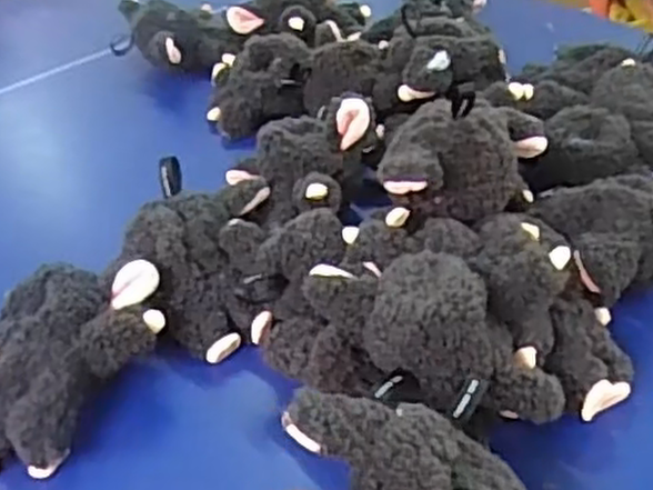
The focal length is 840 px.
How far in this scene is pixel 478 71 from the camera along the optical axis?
0.687 m

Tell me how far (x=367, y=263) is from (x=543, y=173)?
7.34 inches

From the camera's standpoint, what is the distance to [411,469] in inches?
12.50

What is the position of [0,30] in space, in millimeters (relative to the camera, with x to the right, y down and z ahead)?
(-408, -269, 1067)

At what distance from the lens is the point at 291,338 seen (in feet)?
1.533

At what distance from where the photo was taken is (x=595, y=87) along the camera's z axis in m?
0.626

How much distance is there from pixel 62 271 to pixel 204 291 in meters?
0.086

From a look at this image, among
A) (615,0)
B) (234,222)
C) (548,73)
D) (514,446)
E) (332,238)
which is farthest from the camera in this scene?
(615,0)

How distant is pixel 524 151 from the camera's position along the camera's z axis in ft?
1.706

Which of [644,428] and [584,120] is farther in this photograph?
[584,120]

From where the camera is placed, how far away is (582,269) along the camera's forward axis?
46.9 cm

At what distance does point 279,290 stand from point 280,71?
0.283 meters

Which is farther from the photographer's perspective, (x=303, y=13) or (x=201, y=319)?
(x=303, y=13)

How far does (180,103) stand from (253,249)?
1.212ft

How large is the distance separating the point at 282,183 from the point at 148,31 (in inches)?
11.96

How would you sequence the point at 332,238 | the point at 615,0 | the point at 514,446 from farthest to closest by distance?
the point at 615,0 > the point at 332,238 > the point at 514,446

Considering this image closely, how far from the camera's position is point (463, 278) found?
1.336ft

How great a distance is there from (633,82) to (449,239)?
0.262m

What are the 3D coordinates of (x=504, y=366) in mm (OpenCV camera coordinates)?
(87, 59, 405)

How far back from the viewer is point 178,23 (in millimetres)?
817

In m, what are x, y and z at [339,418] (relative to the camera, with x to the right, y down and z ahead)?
(0.005, 0.069, 0.332)

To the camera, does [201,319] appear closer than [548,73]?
Yes

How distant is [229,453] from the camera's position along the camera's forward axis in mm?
471
